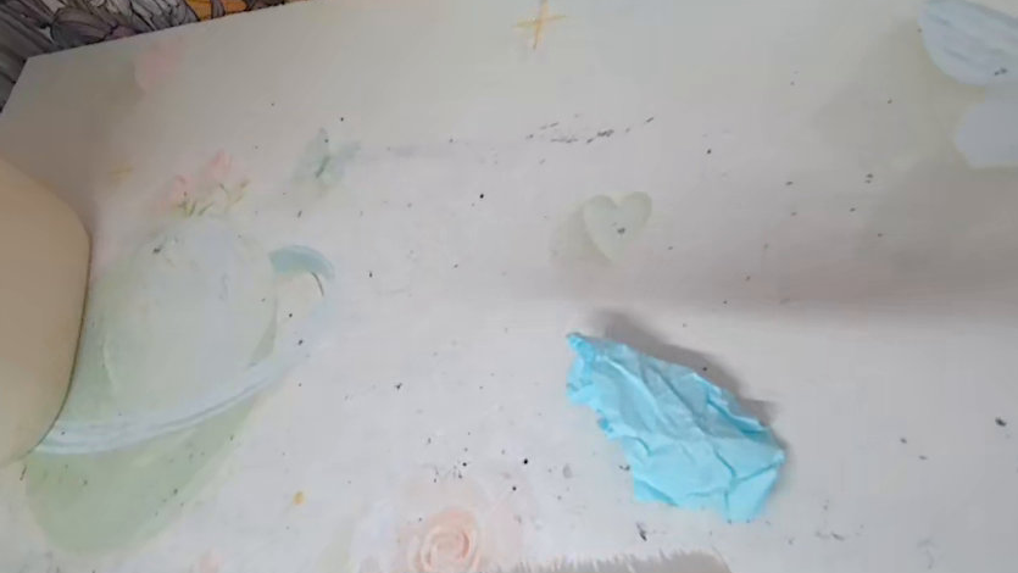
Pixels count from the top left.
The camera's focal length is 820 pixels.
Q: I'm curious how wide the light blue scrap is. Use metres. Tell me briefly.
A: 0.050m, roughly.
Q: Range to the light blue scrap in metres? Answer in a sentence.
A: It's roughly 0.302m from the lens.
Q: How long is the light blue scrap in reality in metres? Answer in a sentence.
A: I'd guess 0.085m.
